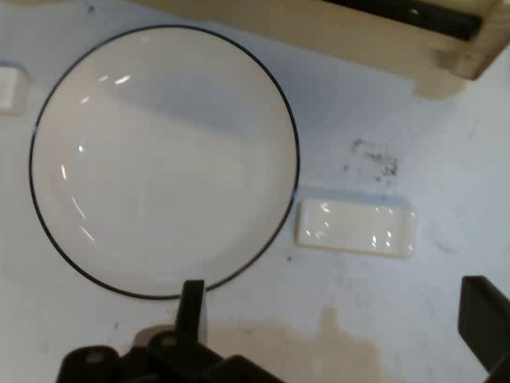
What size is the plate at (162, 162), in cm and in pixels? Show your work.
Actual size ≈ 18.1 cm
Opposite edges: (164, 26), (164, 298)
Apparent size = 298 - 26 = 272 px
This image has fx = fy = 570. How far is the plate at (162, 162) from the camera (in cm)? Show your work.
Distance from the camera = focal length * actual size / apparent size = 570 * 18.1 / 272 = 37.9 cm
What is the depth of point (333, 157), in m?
0.384
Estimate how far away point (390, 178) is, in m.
0.376
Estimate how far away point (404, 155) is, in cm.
37.7
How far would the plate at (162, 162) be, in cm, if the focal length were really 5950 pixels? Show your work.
Distance from the camera = focal length * actual size / apparent size = 5950 * 18.1 / 272 = 395.9 cm
